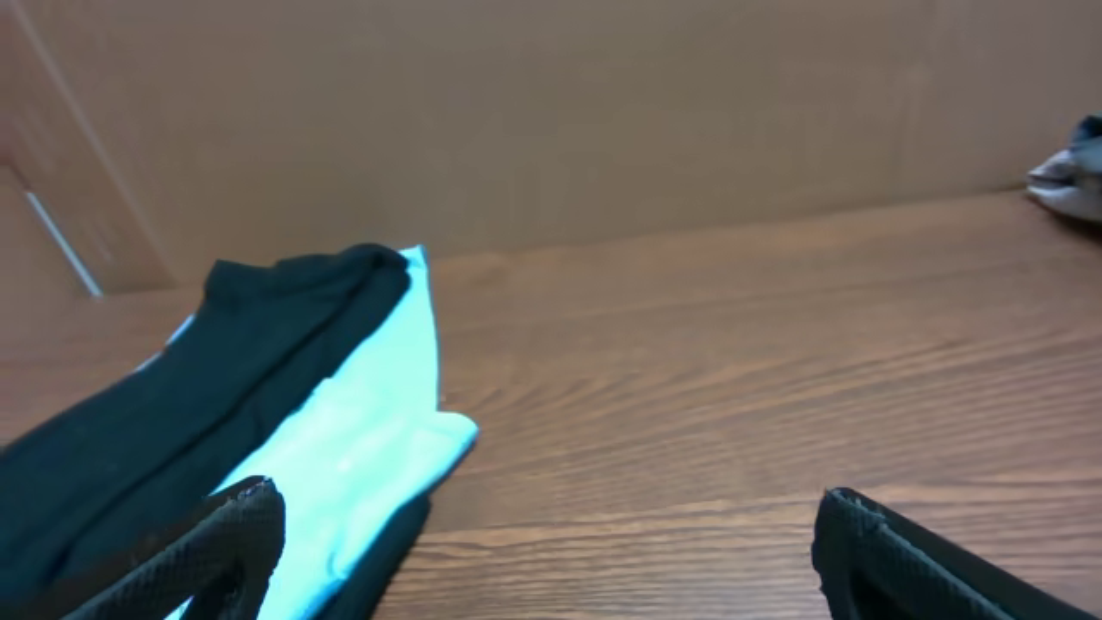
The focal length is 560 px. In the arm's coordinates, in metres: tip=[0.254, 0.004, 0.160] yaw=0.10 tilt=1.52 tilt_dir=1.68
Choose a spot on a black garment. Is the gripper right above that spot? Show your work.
Black garment: pixel (109, 472)
Spot straight below the gripper: below the image
Gap right in the image: about -0.281 m
Gap up in the image: about 0.174 m
Image right, in the arm's axes = (cos(yaw), sin(yaw)) = (cos(0.10), sin(0.10)) = (0.995, 0.100)
Image up, in the arm's axes = (-sin(yaw), cos(yaw)) = (-0.100, 0.995)
Move = gap right * image right + gap up * image up = -0.281 * (0.995, 0.100) + 0.174 * (-0.100, 0.995) = (-0.297, 0.145) m
Goal = tip + move = (0.254, 0.004) + (-0.297, 0.145) = (-0.043, 0.149) m
Distance to move = sqrt((-0.297)^2 + 0.145^2) = 0.331 m
Lined up (within 0.02 m)? 0.331 >= 0.02, so no
